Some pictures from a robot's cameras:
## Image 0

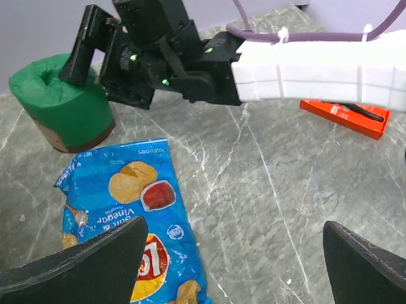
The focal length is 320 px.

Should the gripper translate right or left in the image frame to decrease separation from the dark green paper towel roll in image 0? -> left
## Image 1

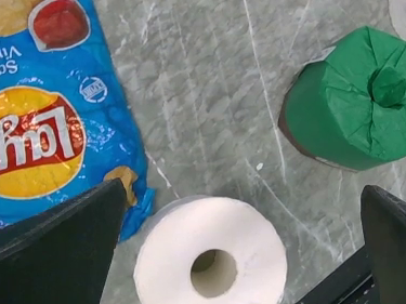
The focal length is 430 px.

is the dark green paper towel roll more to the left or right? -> right
